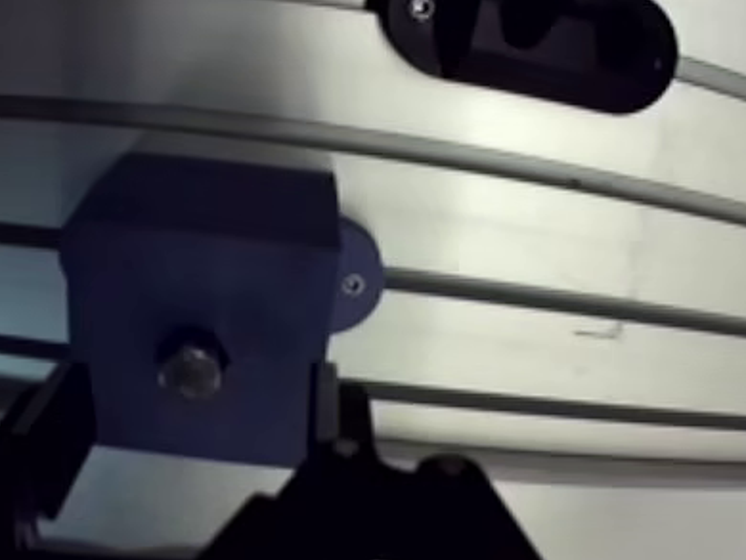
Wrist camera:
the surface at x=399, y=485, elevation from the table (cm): 15
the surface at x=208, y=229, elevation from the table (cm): 7
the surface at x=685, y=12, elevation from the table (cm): 0
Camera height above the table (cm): 25
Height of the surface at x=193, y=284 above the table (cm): 7
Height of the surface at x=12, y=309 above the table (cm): 0
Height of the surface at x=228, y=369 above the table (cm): 7
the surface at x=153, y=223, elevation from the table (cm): 7
